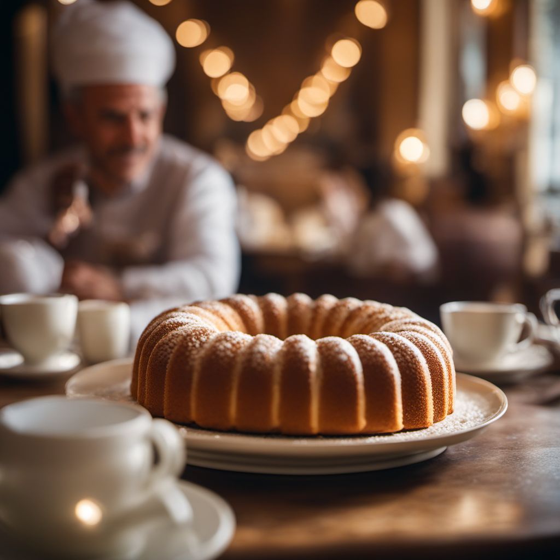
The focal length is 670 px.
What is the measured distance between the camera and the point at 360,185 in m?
7.08

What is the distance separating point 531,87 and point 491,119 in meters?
0.84

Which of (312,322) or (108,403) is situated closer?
(108,403)

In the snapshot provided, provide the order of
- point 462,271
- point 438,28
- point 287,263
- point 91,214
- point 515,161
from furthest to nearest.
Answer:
point 438,28 → point 515,161 → point 287,263 → point 462,271 → point 91,214

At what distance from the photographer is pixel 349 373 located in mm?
701

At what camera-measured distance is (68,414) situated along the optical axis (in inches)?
20.8

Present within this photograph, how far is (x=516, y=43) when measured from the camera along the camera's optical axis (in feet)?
18.6

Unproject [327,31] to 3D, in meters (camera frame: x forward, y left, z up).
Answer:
(9.43, -0.67, 3.46)

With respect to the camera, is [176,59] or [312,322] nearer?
[312,322]

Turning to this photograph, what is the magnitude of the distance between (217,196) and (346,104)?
7514 mm

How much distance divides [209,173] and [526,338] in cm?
154

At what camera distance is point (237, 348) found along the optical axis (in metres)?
0.73

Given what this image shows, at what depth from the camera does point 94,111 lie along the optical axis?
82.8 inches

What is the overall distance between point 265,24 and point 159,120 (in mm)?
7690

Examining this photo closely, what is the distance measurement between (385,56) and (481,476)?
344 inches

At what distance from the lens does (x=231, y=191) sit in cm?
271

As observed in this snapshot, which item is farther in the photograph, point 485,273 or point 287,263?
point 287,263

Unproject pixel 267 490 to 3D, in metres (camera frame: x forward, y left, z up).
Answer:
(0.65, 0.01, -0.20)

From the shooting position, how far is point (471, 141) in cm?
636

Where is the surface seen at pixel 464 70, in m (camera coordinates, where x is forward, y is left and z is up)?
(6.80, -1.86, 2.11)

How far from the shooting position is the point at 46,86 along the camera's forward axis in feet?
20.0

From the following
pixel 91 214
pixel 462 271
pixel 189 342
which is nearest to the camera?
pixel 189 342

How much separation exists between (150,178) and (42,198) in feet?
1.33
